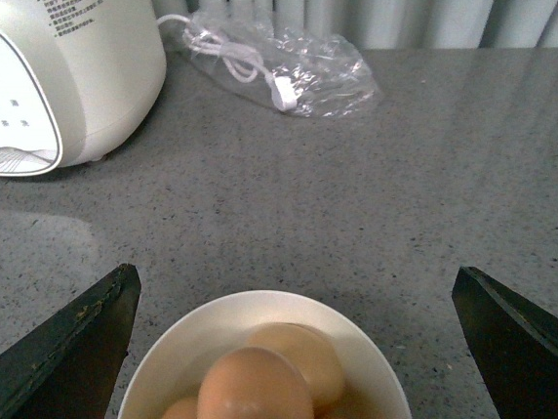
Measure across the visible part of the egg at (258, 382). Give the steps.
True size: about 3.6 cm
Edge pixels: (202, 382), (304, 382)
Size in the image = 304 - 202 = 102 px
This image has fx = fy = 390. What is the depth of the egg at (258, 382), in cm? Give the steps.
Depth = focal length * true size / size in the image = 390 * 3.6 / 102 = 13.8 cm
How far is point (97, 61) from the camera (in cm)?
28.3
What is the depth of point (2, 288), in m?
0.259
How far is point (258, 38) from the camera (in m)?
0.424
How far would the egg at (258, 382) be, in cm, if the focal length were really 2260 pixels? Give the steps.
Depth = focal length * true size / size in the image = 2260 * 3.6 / 102 = 79.8 cm
